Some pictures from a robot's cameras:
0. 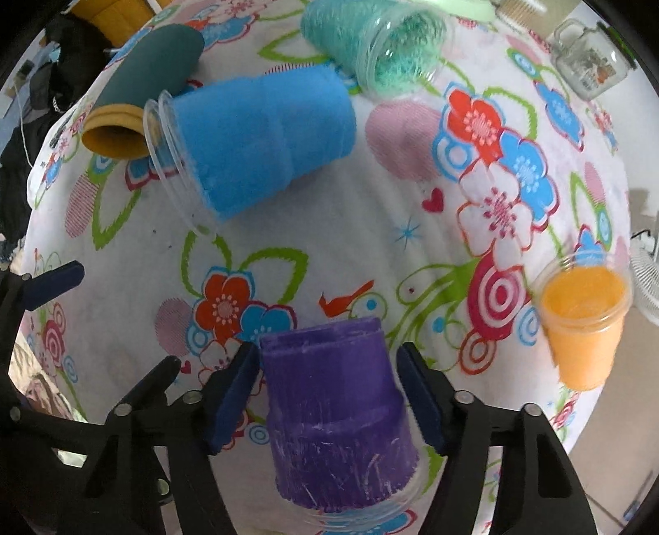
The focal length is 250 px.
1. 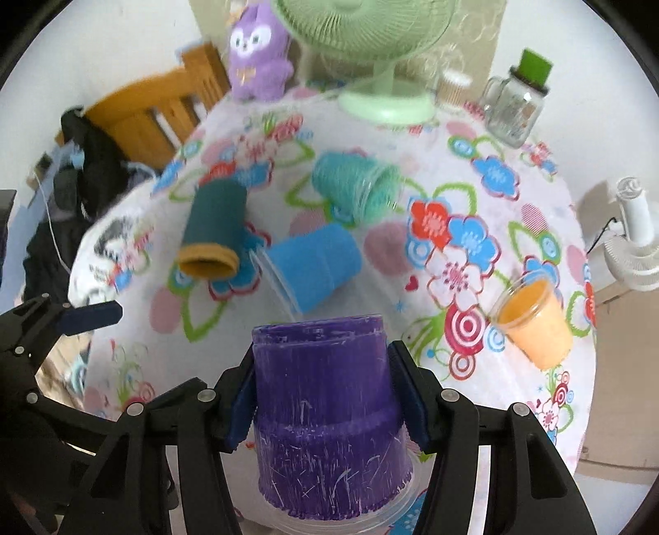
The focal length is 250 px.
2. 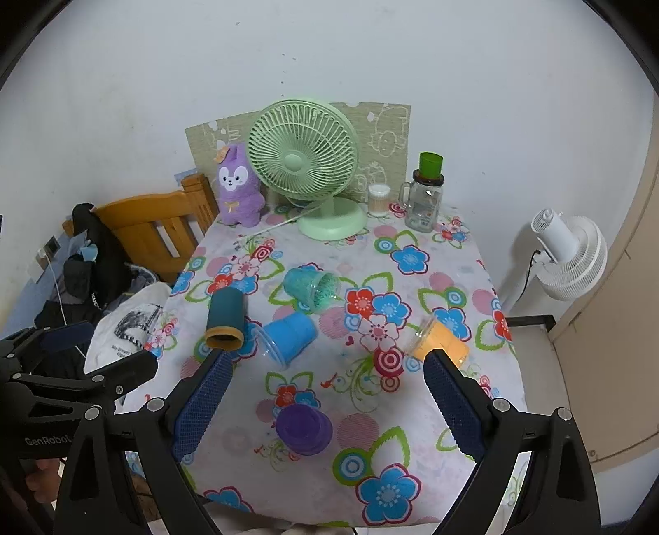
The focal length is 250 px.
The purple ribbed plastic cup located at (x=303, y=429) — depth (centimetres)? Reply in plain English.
The purple ribbed plastic cup located at (x=303, y=429) appears at a camera distance of 25.1 centimeters.

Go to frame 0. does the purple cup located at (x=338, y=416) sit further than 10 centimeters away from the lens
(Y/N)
N

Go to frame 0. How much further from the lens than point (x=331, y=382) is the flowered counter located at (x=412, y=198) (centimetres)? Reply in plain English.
With point (x=331, y=382) set to zero depth, the flowered counter located at (x=412, y=198) sits at 5.4 centimeters.

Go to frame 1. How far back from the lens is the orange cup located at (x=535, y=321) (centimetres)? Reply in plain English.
Looking through the camera, the orange cup located at (x=535, y=321) is about 16.1 centimeters away.

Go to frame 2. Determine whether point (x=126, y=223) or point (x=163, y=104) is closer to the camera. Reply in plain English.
In the depth comparison of point (x=126, y=223) and point (x=163, y=104), the closer one is point (x=163, y=104).

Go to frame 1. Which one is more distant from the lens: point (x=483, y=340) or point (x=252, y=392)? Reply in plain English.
Given point (x=483, y=340) and point (x=252, y=392), the farther one from the lens is point (x=483, y=340).

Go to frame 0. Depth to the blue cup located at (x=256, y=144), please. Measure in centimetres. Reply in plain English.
The scene depth at the blue cup located at (x=256, y=144) is 8.1 centimeters.

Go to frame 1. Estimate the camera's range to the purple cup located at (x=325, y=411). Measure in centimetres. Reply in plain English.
Seen from the camera, the purple cup located at (x=325, y=411) lies at a depth of 6.7 centimeters.

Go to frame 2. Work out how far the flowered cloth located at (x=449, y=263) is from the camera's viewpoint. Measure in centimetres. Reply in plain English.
From the lens, the flowered cloth located at (x=449, y=263) is about 50.9 centimeters away.

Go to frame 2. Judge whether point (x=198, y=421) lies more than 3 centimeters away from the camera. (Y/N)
Y

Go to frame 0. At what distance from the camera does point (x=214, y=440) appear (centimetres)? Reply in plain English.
The distance from the camera to point (x=214, y=440) is 6.1 centimeters.

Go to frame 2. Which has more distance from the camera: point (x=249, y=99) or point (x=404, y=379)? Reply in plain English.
Between point (x=249, y=99) and point (x=404, y=379), the one that lies farther from the camera is point (x=249, y=99).

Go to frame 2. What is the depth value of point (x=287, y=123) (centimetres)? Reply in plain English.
The depth of point (x=287, y=123) is 35.5 centimeters.

